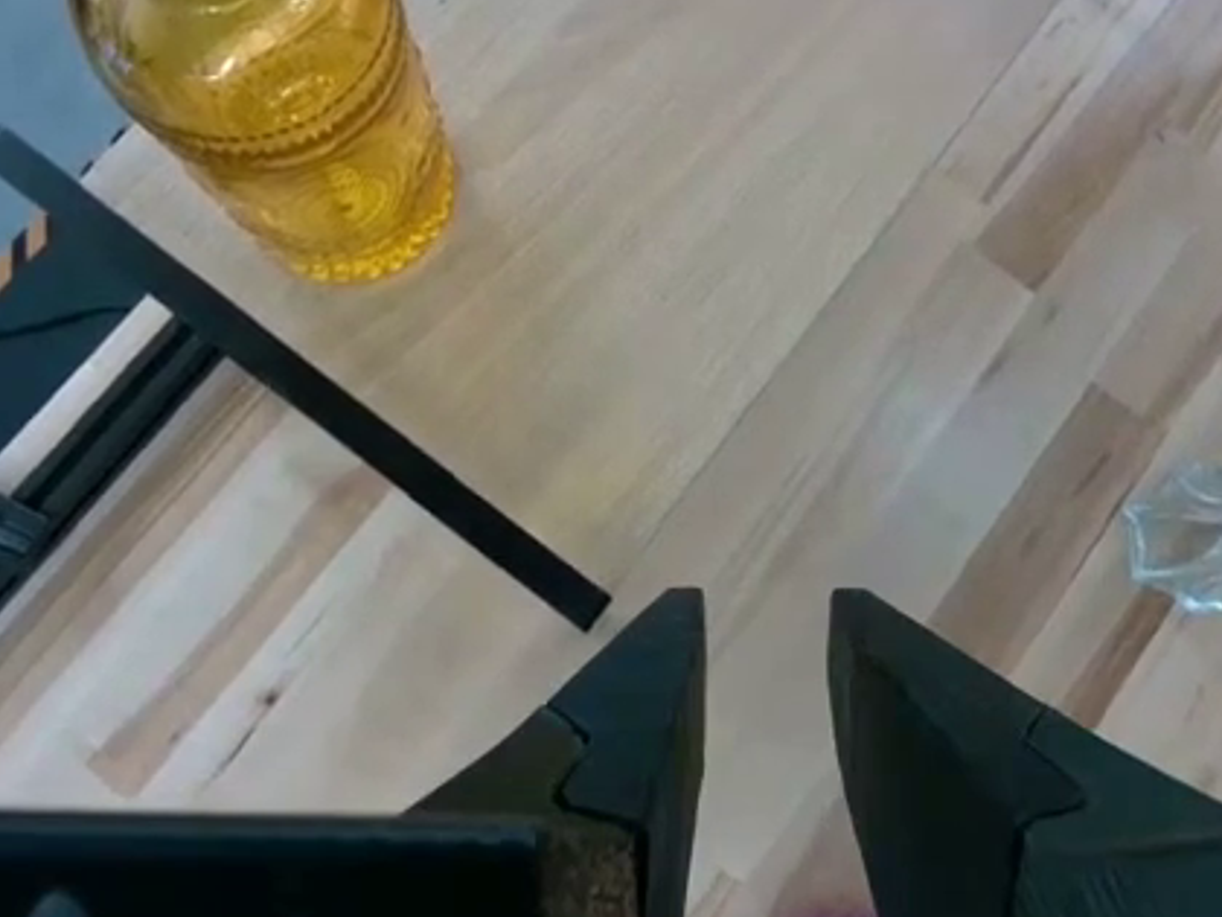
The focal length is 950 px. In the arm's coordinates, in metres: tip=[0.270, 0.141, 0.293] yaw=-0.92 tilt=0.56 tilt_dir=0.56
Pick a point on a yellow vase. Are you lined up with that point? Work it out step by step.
Yellow vase: at (242, 27)
Going straight down, the gripper lands at: (682, 658)
Gap right in the image ~ -0.094 m
Gap up in the image ~ 0.117 m
Image right, in the arm's axes = (cos(yaw), sin(yaw)) = (cos(-0.92), sin(-0.92)) = (0.606, -0.796)
Image up, in the arm's axes = (-sin(yaw), cos(yaw)) = (0.796, 0.606)
Move = gap right * image right + gap up * image up = -0.094 * (0.606, -0.796) + 0.117 * (0.796, 0.606) = (0.036, 0.146) m
New position = tip + move = (0.270, 0.141) + (0.036, 0.146) = (0.306, 0.287) m
Length of the move = sqrt(0.036**2 + 0.146**2) = 0.150 m
Lined up (within 0.02 m)? 0.150 >= 0.02, so no
